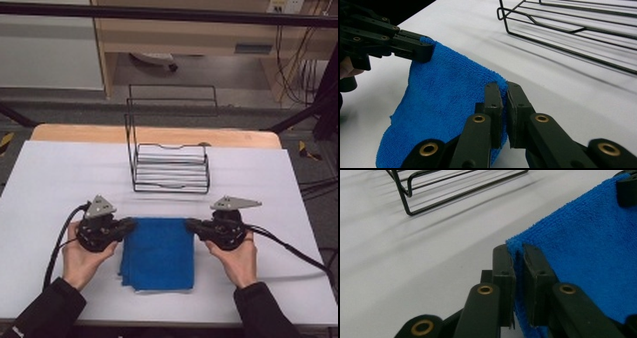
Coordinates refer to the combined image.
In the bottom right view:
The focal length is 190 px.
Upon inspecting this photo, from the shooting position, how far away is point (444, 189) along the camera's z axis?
0.817ft

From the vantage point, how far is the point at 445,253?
0.19 m

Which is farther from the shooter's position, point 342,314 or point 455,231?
point 455,231

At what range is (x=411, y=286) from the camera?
6.61 inches

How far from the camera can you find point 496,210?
237 millimetres

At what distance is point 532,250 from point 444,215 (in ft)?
0.53

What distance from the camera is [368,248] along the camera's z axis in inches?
7.27

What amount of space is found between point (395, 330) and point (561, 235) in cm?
13.7

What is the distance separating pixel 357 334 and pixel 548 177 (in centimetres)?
30.7

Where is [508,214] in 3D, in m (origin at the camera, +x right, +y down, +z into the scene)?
(0.025, -0.049, 0.235)

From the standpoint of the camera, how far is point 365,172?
0.25 metres

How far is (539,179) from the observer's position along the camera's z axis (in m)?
0.29

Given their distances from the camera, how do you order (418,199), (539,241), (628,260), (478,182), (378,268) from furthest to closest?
(478,182) → (418,199) → (378,268) → (628,260) → (539,241)

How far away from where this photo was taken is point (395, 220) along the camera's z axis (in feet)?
0.69

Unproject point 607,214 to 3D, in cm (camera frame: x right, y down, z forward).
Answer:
(8.4, -2.7, 12.8)

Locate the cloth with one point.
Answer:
[607,258]

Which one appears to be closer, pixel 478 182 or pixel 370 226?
pixel 370 226

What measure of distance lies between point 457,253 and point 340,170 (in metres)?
0.20
